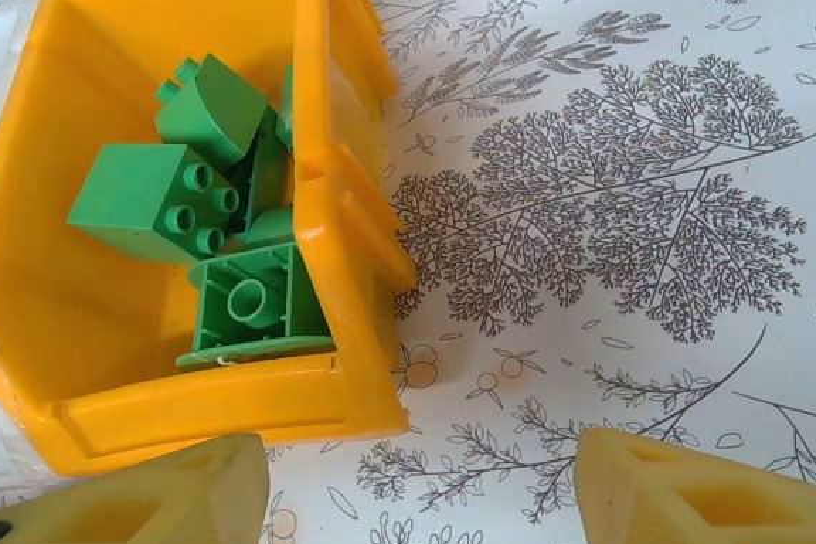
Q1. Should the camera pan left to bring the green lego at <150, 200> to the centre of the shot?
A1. yes

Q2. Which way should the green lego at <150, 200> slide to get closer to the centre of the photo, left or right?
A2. right

